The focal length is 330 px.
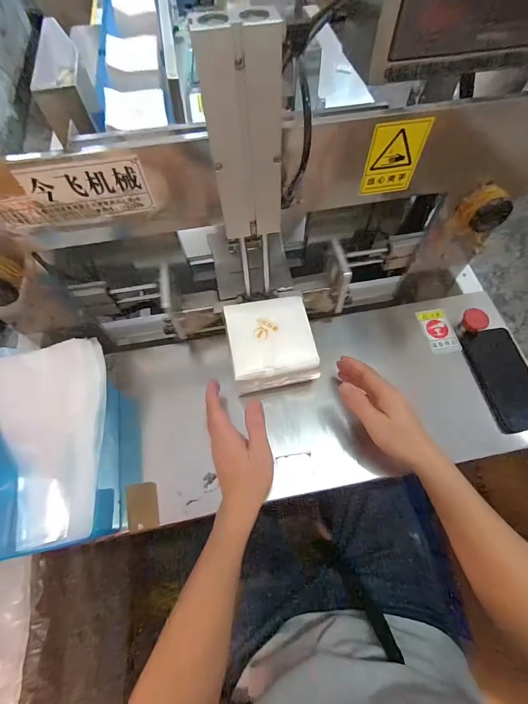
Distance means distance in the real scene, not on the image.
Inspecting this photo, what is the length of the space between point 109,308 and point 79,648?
1.585ft

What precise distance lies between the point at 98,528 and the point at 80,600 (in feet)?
0.596

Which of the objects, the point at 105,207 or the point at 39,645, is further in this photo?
the point at 39,645

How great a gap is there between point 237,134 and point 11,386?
1.254 feet

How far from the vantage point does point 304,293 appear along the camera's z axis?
519 mm

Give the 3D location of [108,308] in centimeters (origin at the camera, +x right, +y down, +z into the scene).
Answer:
(-22.7, -6.6, 49.3)

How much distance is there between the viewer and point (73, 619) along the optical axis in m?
0.488

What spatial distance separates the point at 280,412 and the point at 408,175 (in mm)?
357

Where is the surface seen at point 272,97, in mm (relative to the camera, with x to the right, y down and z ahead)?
(7, -198, 252)

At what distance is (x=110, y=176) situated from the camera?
12.24 inches

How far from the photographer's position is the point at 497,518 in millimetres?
356

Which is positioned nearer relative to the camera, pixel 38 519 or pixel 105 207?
pixel 105 207

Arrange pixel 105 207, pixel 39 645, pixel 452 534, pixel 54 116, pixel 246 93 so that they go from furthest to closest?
pixel 54 116 → pixel 39 645 → pixel 452 534 → pixel 105 207 → pixel 246 93

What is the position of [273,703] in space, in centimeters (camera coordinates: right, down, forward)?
(1.0, 35.5, 34.2)

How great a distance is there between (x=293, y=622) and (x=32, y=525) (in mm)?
380

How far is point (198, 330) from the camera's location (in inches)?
20.14

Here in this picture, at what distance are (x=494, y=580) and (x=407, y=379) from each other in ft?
1.506

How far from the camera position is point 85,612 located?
50.1 cm

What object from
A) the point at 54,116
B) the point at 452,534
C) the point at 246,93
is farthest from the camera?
the point at 54,116

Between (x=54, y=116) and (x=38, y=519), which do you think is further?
(x=54, y=116)

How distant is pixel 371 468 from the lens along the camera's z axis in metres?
0.502

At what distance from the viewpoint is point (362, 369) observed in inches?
16.77

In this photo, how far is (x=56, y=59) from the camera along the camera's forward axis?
0.621m
